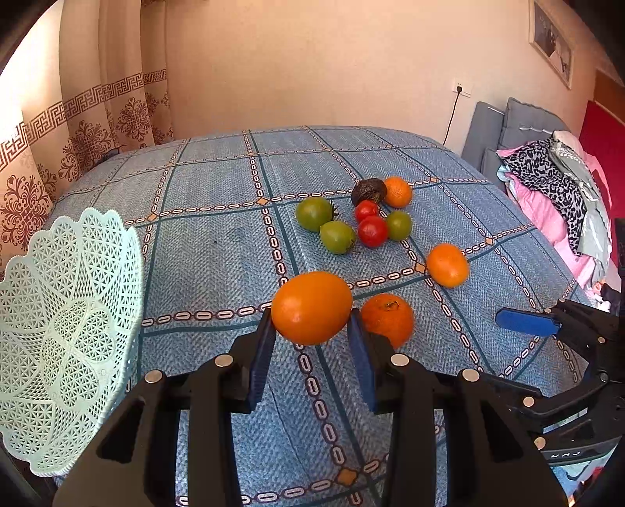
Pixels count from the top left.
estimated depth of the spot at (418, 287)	7.5 in
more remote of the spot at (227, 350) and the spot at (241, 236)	the spot at (241, 236)
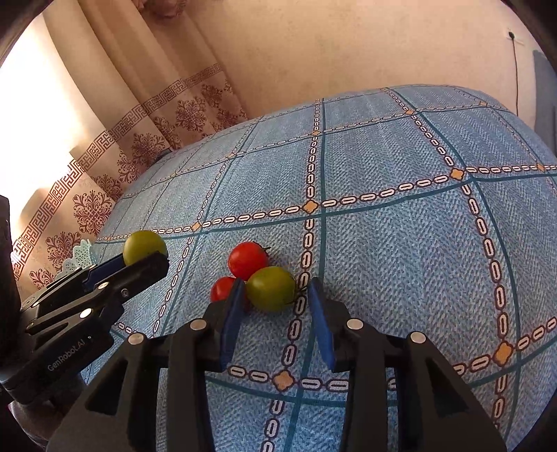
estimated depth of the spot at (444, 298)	3.3 in
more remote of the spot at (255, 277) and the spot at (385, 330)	the spot at (255, 277)
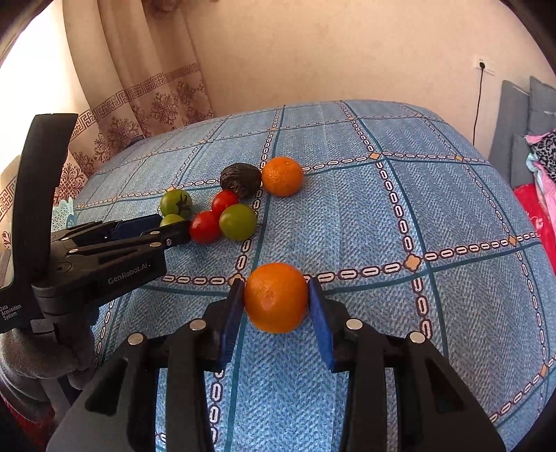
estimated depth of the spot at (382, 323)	4.2 in
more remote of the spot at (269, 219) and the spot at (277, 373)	the spot at (269, 219)
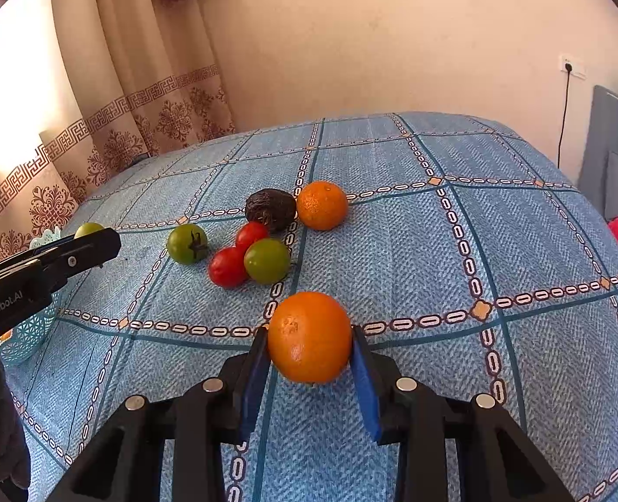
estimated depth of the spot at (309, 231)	8.2 in
